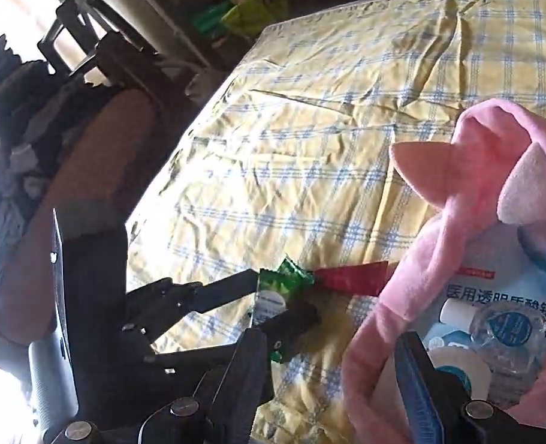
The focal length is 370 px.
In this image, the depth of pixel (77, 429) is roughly 7.0 cm.
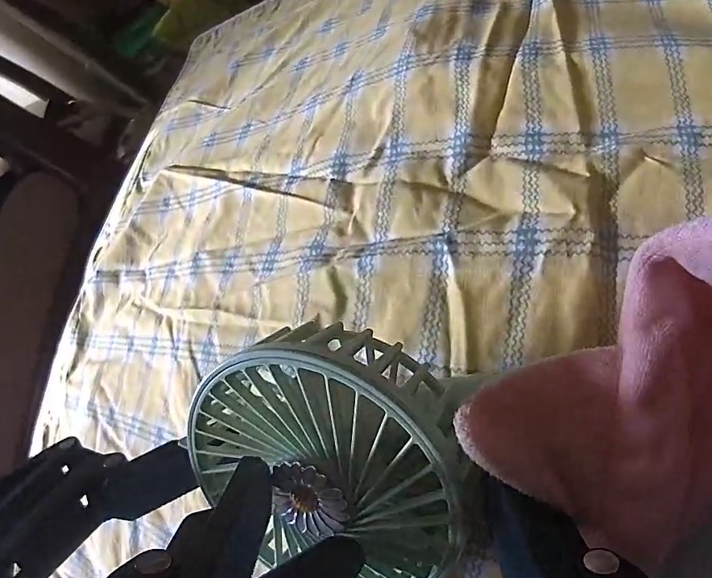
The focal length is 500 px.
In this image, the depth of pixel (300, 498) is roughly 11.9 cm.
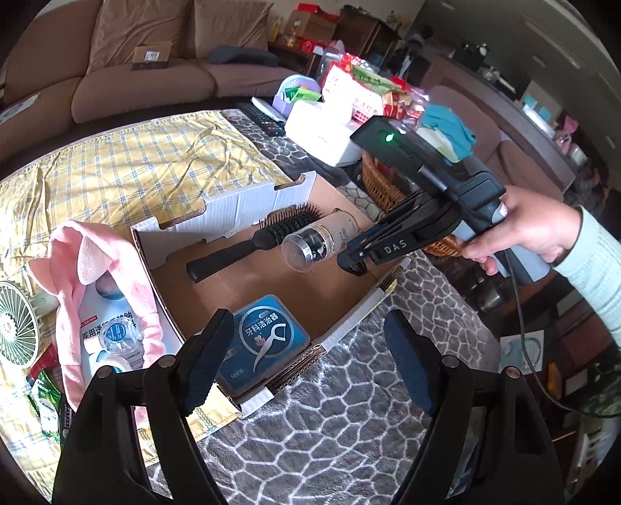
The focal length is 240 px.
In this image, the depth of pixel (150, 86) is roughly 59.4 cm.
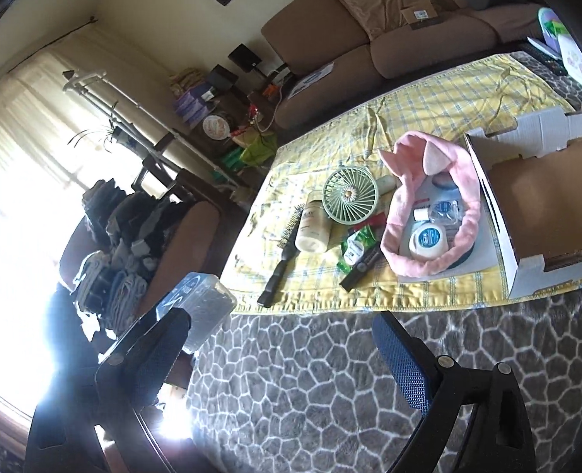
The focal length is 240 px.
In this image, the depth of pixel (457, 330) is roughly 16.9 cm.
